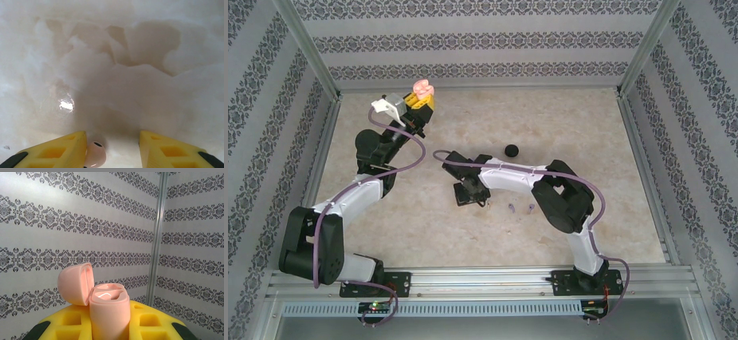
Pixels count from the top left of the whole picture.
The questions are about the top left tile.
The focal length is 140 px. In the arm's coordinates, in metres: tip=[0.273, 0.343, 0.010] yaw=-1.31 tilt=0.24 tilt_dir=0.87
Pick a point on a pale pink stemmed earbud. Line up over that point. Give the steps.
Pale pink stemmed earbud: pixel (95, 154)
Where the gripper would land: (113, 136)
Gap right in the image ≈ -0.013 m
Gap up in the image ≈ -0.012 m
Image right, in the arm's axes = (cos(yaw), sin(yaw)) = (cos(-1.31), sin(-1.31)) = (0.258, -0.966)
Image up, in the arm's axes = (-sin(yaw), cos(yaw)) = (0.966, 0.258)
Move = gap right × image right + gap up × image up = -0.013 × (0.258, -0.966) + (-0.012) × (0.966, 0.258) = (-0.015, 0.009) m
Goal = tip + move = (0.273, 0.343) + (-0.015, 0.009) = (0.258, 0.352) m
Distance to move = √((-0.015)² + 0.009²) = 0.017 m
Lined up already (within 0.02 m)? 0.017 < 0.02, so yes
